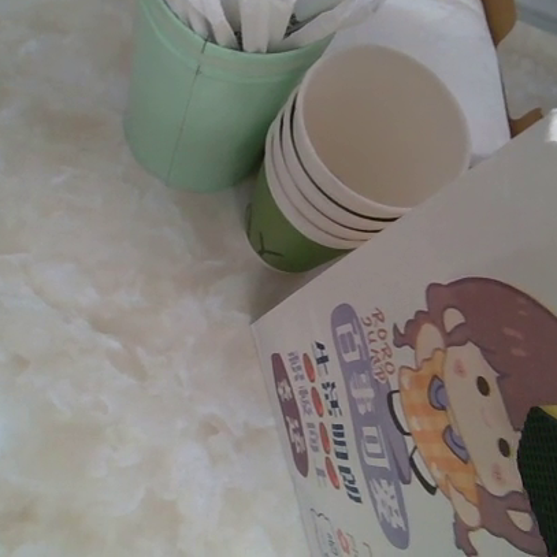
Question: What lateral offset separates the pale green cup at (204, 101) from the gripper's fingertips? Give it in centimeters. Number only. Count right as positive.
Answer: -2.7

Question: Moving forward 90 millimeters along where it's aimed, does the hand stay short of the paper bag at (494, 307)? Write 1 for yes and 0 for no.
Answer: 0

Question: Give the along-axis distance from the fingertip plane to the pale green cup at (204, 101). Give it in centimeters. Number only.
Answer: 21.1

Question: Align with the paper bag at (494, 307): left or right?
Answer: right

